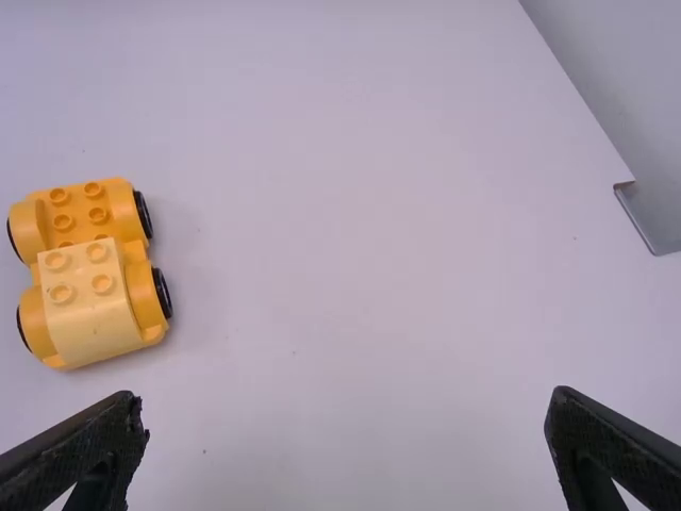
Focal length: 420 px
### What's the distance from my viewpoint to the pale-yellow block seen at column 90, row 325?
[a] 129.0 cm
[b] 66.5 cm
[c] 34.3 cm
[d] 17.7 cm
[d]

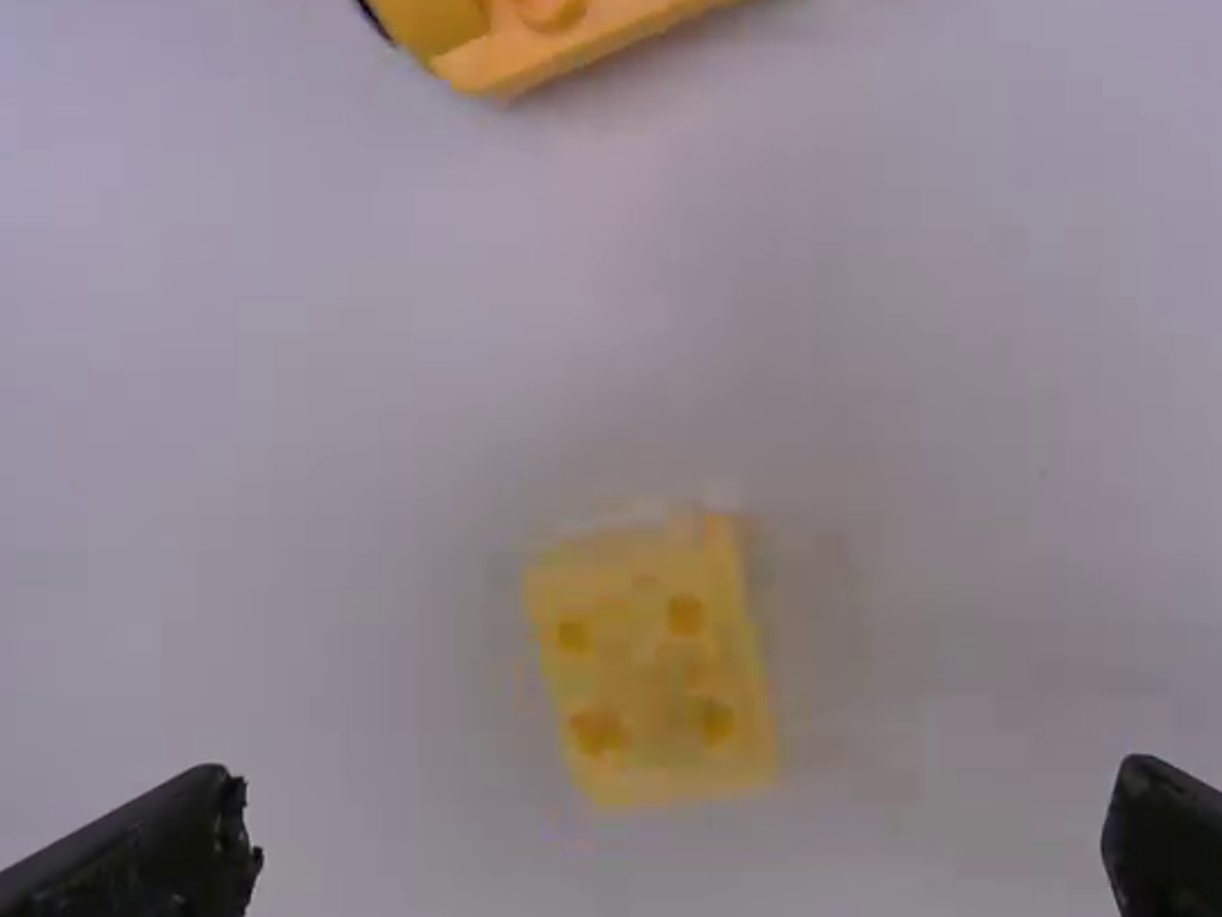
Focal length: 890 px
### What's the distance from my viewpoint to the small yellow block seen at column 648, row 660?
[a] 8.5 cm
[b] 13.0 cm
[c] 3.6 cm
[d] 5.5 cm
[b]

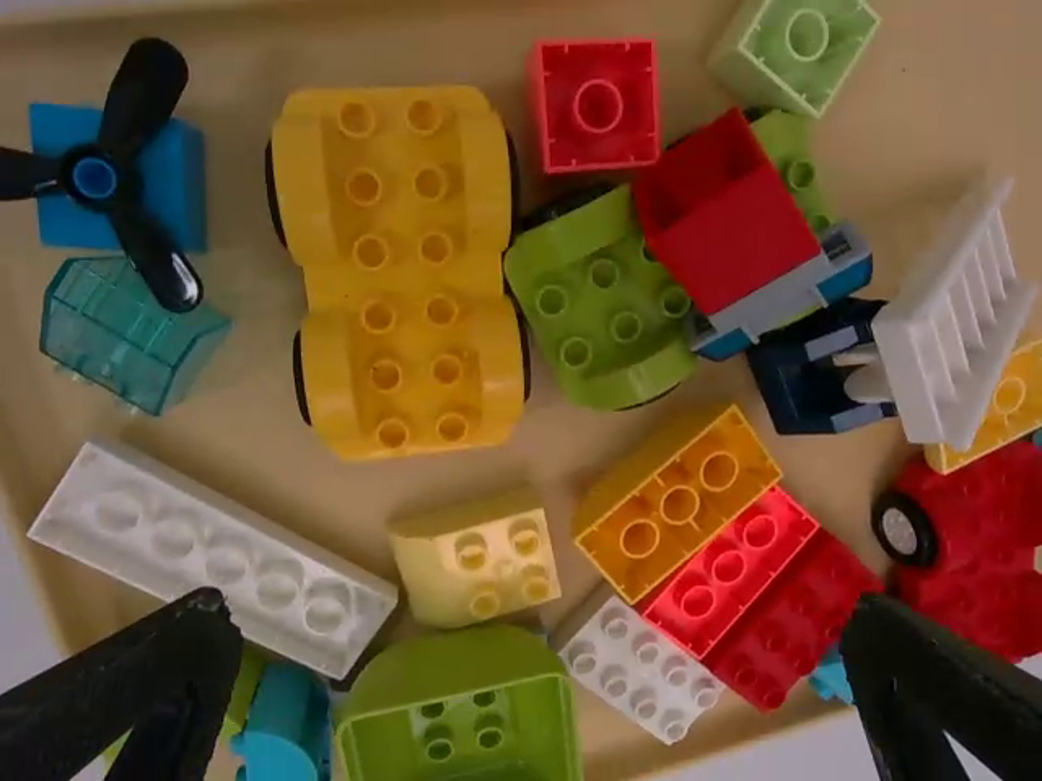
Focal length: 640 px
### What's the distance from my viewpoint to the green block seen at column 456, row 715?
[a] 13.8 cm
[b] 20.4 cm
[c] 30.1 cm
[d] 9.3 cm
[b]

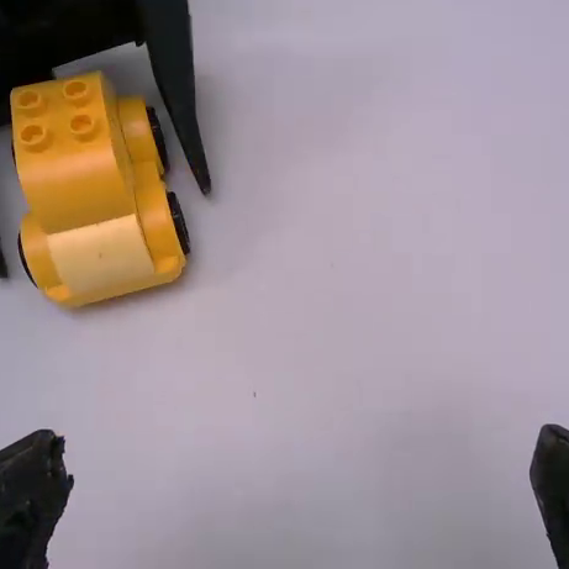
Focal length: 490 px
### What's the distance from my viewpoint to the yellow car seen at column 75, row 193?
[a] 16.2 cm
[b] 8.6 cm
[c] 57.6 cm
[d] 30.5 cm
[a]

